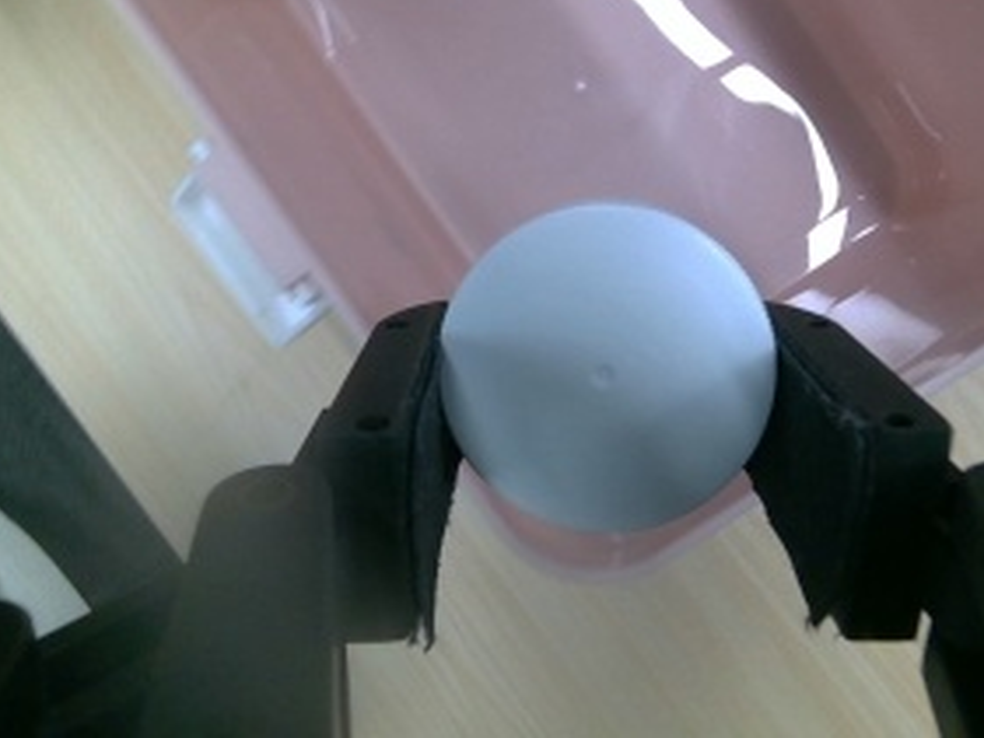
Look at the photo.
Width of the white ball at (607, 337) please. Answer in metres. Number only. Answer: 0.040
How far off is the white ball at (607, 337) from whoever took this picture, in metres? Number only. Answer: 0.090
